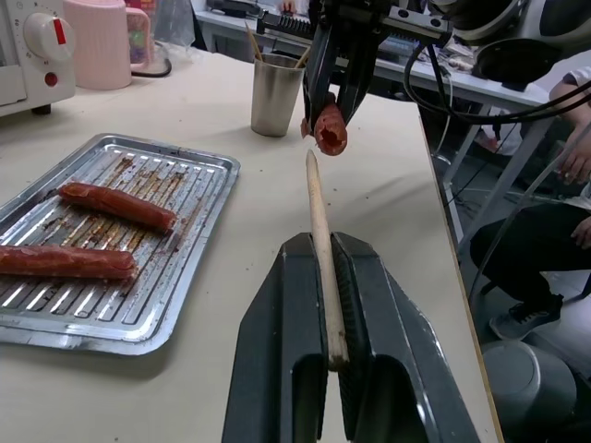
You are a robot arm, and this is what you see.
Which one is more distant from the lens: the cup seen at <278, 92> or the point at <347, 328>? cup seen at <278, 92>
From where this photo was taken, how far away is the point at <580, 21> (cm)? 27.2
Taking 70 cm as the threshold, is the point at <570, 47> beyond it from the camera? No
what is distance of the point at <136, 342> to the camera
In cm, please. 18.6
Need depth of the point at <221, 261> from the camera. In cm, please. 25.9
